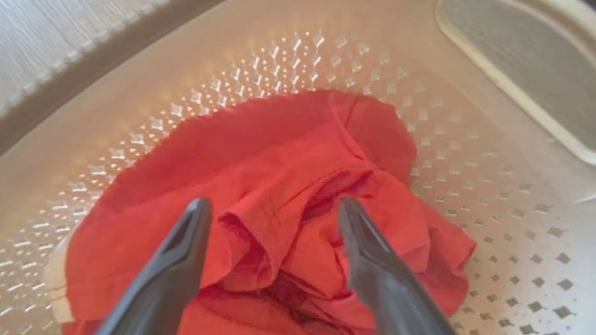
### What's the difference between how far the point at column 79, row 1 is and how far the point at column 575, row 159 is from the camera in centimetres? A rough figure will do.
19 centimeters.

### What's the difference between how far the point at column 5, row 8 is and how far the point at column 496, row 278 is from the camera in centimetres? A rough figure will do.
14 centimeters.

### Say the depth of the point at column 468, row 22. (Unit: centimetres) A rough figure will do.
33 centimeters.

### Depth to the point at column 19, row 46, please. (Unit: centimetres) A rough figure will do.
30 centimeters.

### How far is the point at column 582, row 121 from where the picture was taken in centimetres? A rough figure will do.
31 centimeters.

